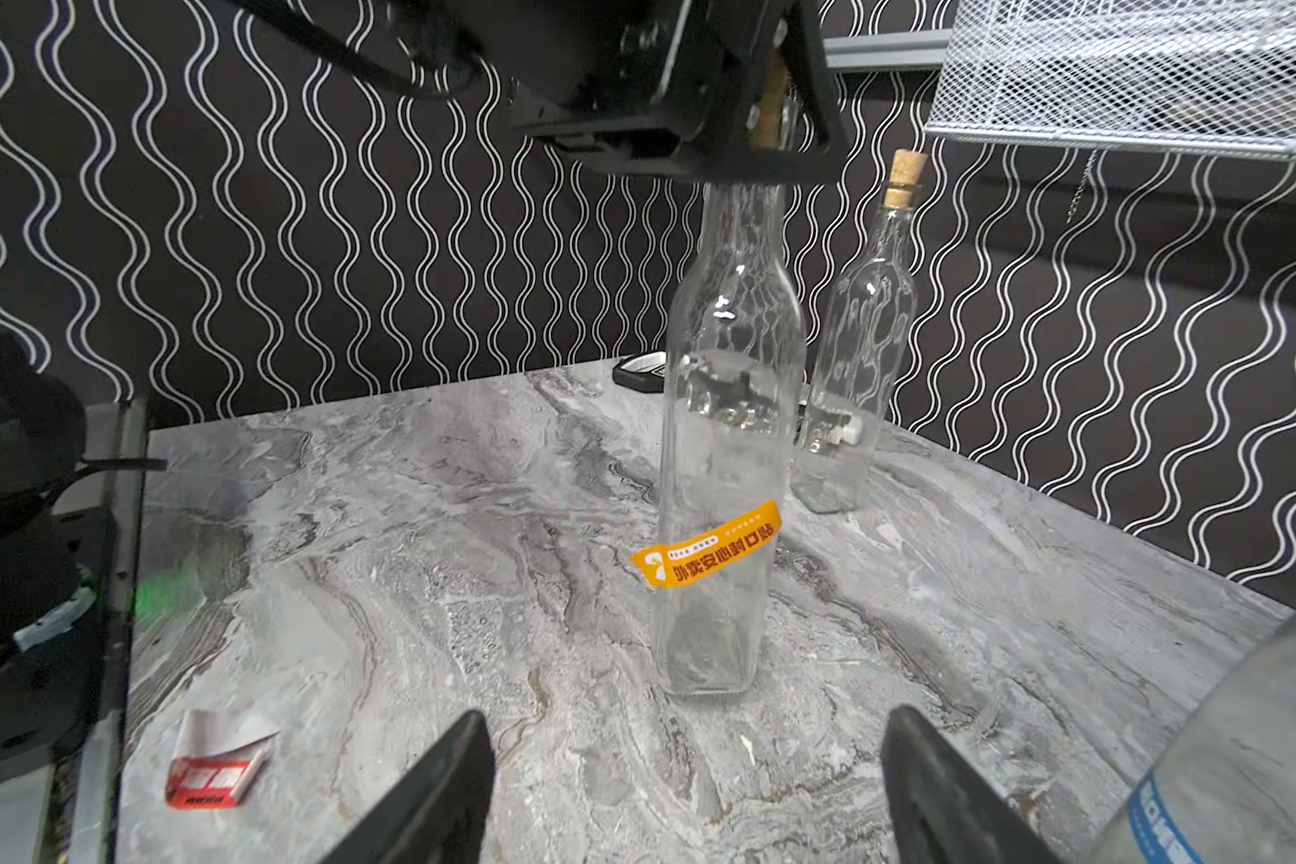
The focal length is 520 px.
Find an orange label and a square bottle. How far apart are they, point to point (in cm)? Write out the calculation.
Orange label: pixel (708, 545), depth ~ 23.4 cm
Square bottle: pixel (727, 442), depth ~ 21.6 cm
Offset across the image ~ 4.4 cm
Depth offset = 23.4 - 21.6 = 1.8 cm
Distance = sqrt(offset across the image**2 + depth offset**2) = sqrt(4.4**2 + 1.8**2) = 4.8 cm
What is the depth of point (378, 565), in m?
0.35
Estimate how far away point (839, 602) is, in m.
0.38
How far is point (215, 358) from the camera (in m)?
0.52
